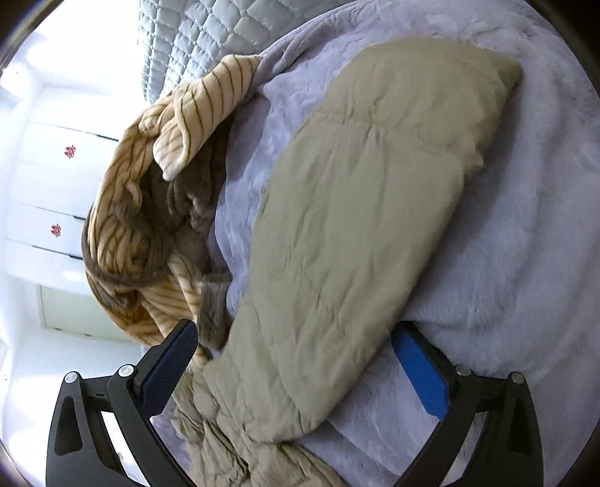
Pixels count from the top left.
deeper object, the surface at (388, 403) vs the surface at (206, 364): The surface at (206, 364).
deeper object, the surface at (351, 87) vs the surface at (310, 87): The surface at (310, 87).
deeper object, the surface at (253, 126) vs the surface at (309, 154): The surface at (253, 126).
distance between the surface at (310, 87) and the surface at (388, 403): 27.8 cm.
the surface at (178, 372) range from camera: 8.2 cm.
